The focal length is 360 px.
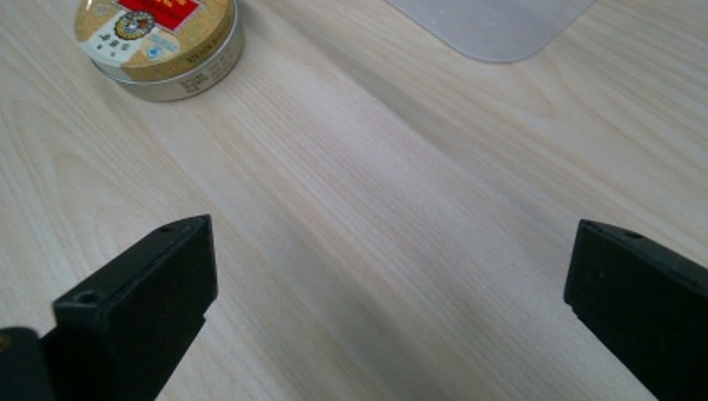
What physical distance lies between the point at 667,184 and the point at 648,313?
4.27 inches

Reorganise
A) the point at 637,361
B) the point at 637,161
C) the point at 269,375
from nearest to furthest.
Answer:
the point at 637,361
the point at 269,375
the point at 637,161

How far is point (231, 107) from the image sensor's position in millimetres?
168

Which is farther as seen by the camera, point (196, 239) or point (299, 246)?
point (299, 246)

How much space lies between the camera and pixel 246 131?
0.536ft

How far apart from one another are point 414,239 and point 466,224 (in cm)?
2.1

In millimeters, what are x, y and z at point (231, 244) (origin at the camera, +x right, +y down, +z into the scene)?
(-49, 18, 144)

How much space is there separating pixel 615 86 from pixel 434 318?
0.439 ft

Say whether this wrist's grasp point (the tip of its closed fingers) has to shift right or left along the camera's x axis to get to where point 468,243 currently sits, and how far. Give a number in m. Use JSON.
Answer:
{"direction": "right", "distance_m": 0.036}

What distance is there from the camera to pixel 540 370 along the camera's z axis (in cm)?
12.3

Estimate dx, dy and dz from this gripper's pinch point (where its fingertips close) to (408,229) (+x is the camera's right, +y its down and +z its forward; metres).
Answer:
(0.013, 0.005, 0.031)

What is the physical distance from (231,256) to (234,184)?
0.102ft

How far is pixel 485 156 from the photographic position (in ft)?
0.50

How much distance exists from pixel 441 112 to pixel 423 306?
85mm

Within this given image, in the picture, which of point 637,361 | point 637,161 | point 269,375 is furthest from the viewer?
point 637,161

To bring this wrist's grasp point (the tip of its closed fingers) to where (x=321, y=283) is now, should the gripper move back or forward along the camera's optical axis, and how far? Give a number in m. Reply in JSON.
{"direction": "forward", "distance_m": 0.025}

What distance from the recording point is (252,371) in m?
0.13

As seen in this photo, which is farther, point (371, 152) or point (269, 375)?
point (371, 152)

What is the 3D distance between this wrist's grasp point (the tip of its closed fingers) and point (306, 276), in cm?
4.4

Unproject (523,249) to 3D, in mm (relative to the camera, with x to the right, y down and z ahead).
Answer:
(65, 19, 138)

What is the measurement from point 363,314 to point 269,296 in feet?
0.12

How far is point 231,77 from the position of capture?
175 millimetres

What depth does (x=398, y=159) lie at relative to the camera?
6.09 inches

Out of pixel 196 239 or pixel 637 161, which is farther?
pixel 637 161

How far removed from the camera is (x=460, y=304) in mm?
132

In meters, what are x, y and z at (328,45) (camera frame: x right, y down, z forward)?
(-0.013, -0.076, 0.179)

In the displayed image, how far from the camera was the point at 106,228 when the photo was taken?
5.89 inches
